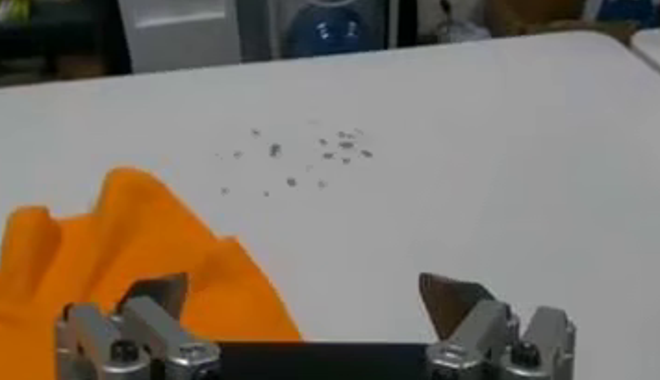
Pixel (151, 95) is at a depth of 54.0cm.
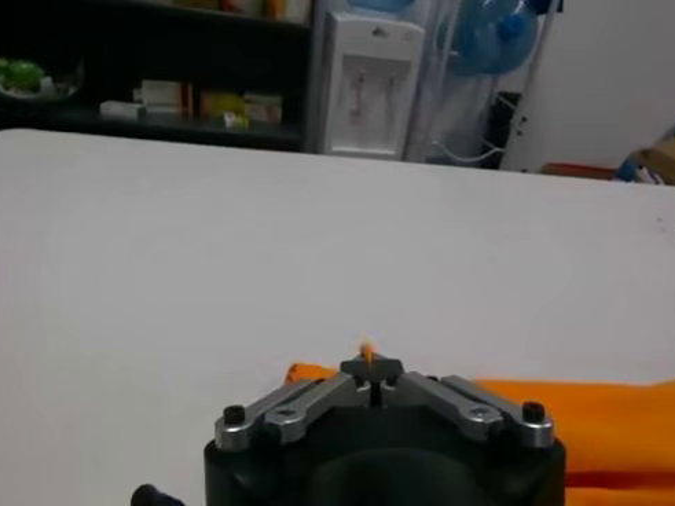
Pixel (631, 326) is at a depth of 37.7cm.
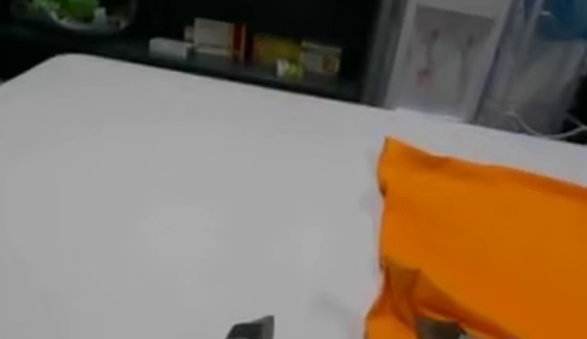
Pixel (206, 81) is at a depth of 58.4cm.
